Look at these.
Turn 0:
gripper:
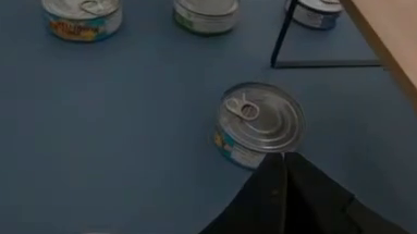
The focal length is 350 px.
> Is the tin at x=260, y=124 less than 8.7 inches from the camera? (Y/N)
N
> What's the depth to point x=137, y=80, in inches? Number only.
14.9
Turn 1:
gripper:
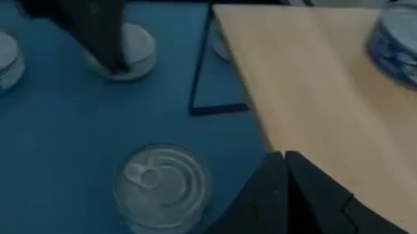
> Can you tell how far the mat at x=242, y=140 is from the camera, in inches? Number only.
15.9
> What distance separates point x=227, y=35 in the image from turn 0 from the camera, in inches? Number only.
17.7
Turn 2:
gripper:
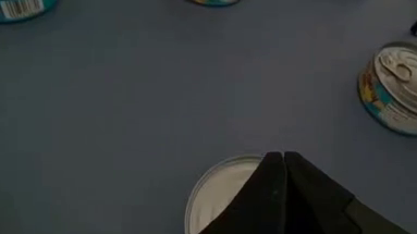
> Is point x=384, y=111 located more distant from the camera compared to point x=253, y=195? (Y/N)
Y
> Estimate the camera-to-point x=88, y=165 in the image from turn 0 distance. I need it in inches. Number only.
12.2
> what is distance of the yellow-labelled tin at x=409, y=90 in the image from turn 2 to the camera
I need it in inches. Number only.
11.0
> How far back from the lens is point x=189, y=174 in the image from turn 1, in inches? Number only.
13.0
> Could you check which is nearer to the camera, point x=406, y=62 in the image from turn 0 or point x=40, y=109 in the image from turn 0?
point x=406, y=62 in the image from turn 0
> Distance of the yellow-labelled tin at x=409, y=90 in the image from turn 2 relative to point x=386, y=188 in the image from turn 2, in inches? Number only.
3.4
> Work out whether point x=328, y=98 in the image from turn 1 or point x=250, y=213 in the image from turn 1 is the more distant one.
point x=328, y=98 in the image from turn 1
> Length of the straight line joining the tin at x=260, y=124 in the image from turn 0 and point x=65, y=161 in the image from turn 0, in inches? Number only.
6.7
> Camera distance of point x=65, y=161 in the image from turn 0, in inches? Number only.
12.2
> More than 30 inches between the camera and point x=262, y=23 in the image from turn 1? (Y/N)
N
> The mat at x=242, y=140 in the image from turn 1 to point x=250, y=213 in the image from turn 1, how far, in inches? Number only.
13.4
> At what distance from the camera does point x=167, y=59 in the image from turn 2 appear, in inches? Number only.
11.7
